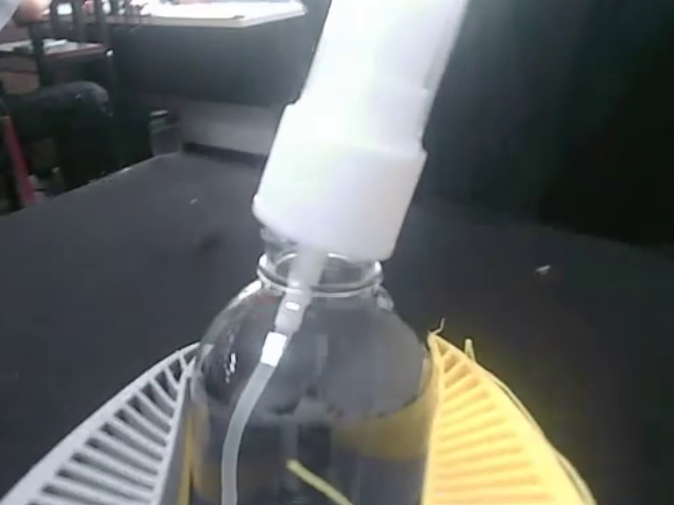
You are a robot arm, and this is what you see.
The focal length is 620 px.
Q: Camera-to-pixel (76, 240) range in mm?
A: 419 mm
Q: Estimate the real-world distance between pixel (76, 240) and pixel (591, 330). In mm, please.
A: 328 mm
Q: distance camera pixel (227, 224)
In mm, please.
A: 447 mm
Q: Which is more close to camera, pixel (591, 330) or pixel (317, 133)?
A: pixel (317, 133)
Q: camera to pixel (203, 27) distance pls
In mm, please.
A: 1948 mm
